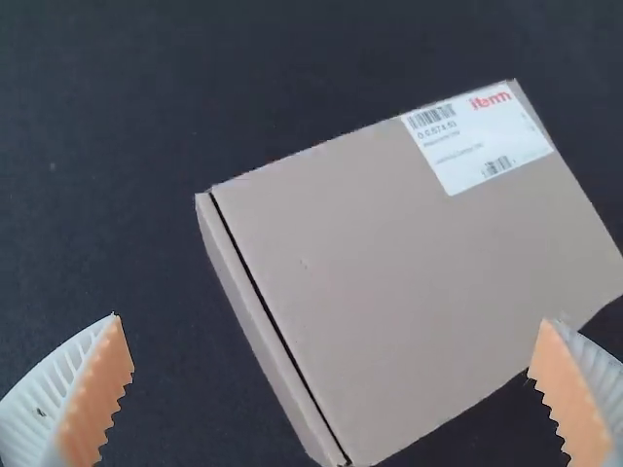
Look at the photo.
Operator: Given the spot at pixel (87, 112) and the spot at pixel (324, 371), return the one closer to the camera.
(A) the spot at pixel (324, 371)
(B) the spot at pixel (87, 112)
Robot: A
Operator: Could you estimate how far the box at (409, 282) is from the camera?
(A) 19 inches
(B) 9 inches
Robot: B
Operator: Is it the spot at pixel (28, 258) or the spot at pixel (265, 51) that's closer to the camera?
(A) the spot at pixel (28, 258)
(B) the spot at pixel (265, 51)
Robot: A
Operator: Is it the case that the spot at pixel (78, 374) lies farther from the camera than the spot at pixel (221, 148)?
(A) No
(B) Yes
Robot: A
Operator: What depth does the camera see the spot at pixel (205, 58) at?
(A) 13 inches
(B) 7 inches
(C) 9 inches
Robot: A
